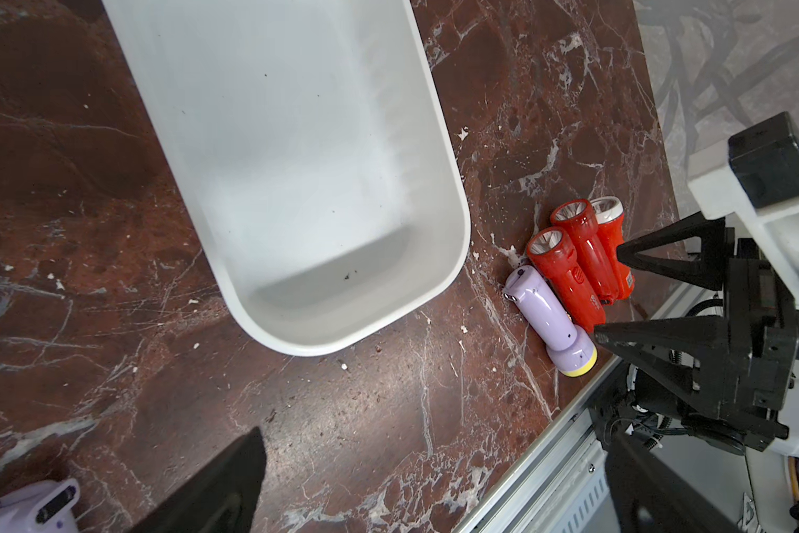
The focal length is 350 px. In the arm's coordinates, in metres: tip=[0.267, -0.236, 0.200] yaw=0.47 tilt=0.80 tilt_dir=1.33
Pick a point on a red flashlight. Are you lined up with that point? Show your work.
Red flashlight: at (575, 218)
Going straight down, the gripper lands at: (287, 351)
Gap right in the image ~ 0.277 m
Gap up in the image ~ 0.110 m
Image right, in the arm's axes = (cos(yaw), sin(yaw)) = (cos(0.47), sin(0.47)) = (0.892, 0.453)
Image up, in the arm's axes = (-sin(yaw), cos(yaw)) = (-0.453, 0.892)
Move = gap right * image right + gap up * image up = 0.277 * (0.892, 0.453) + 0.110 * (-0.453, 0.892) = (0.197, 0.224) m
New position = tip + move = (0.267, -0.236) + (0.197, 0.224) = (0.464, -0.012) m
Distance to move = sqrt(0.197**2 + 0.224**2) = 0.298 m
Lined up (within 0.02 m)? 0.298 >= 0.02, so no
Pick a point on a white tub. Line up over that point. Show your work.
White tub: at (266, 32)
Going straight down, the gripper lands at: (287, 351)
Gap right in the image ~ -0.024 m
Gap up in the image ~ 0.209 m
Image right, in the arm's axes = (cos(yaw), sin(yaw)) = (cos(0.47), sin(0.47)) = (0.892, 0.453)
Image up, in the arm's axes = (-sin(yaw), cos(yaw)) = (-0.453, 0.892)
Move = gap right * image right + gap up * image up = -0.024 * (0.892, 0.453) + 0.209 * (-0.453, 0.892) = (-0.116, 0.176) m
New position = tip + move = (0.267, -0.236) + (-0.116, 0.176) = (0.151, -0.060) m
Distance to move = sqrt((-0.116)**2 + 0.176**2) = 0.211 m
Lined up before moving (within 0.02 m)? 0.211 >= 0.02, so no
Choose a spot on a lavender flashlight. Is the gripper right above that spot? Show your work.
Lavender flashlight: at (571, 348)
Going straight down, the gripper lands at: (287, 351)
Gap right in the image ~ 0.268 m
Gap up in the image ~ -0.016 m
Image right, in the arm's axes = (cos(yaw), sin(yaw)) = (cos(0.47), sin(0.47)) = (0.892, 0.453)
Image up, in the arm's axes = (-sin(yaw), cos(yaw)) = (-0.453, 0.892)
Move = gap right * image right + gap up * image up = 0.268 * (0.892, 0.453) + (-0.016) * (-0.453, 0.892) = (0.246, 0.107) m
New position = tip + move = (0.267, -0.236) + (0.246, 0.107) = (0.513, -0.129) m
Distance to move = sqrt(0.246**2 + 0.107**2) = 0.268 m
Lined up (within 0.02 m)? 0.268 >= 0.02, so no
